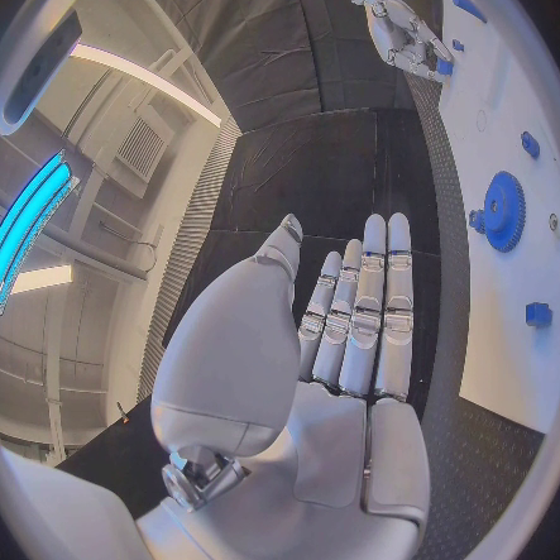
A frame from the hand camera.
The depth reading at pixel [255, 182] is 1.018 m.
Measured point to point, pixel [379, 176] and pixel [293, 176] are 0.446 m apart.
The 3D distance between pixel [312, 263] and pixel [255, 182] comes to 0.593 m.
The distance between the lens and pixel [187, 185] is 1.489 m.
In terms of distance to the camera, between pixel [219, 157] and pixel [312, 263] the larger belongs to pixel [219, 157].
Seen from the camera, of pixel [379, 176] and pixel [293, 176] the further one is pixel [293, 176].
